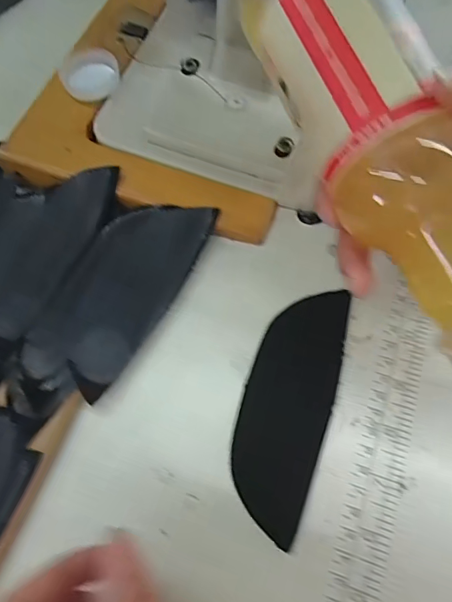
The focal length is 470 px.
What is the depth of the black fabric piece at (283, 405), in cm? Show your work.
Edge pixels: (345, 290), (273, 543)
Real size ≈ 14.2 cm
Size in the image = sqrt((345 - 273)^2 + (543 - 290)^2) = 263 px
Distance = focal length * real size / size in the image = 470 * 14.2 / 263 = 25.4 cm
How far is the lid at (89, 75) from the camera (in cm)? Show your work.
Edge pixels: (58, 75), (120, 75)
Real size ≈ 4.4 cm
Size in the image = 120 - 58 = 62 px
Distance = focal length * real size / size in the image = 470 * 4.4 / 62 = 33.4 cm
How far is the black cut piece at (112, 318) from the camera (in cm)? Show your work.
Edge pixels: (217, 210), (84, 398)
Real size ≈ 13.8 cm
Size in the image = sqrt((217 - 84)^2 + (398 - 210)^2) = 230 px
Distance = focal length * real size / size in the image = 470 * 13.8 / 230 = 28.2 cm
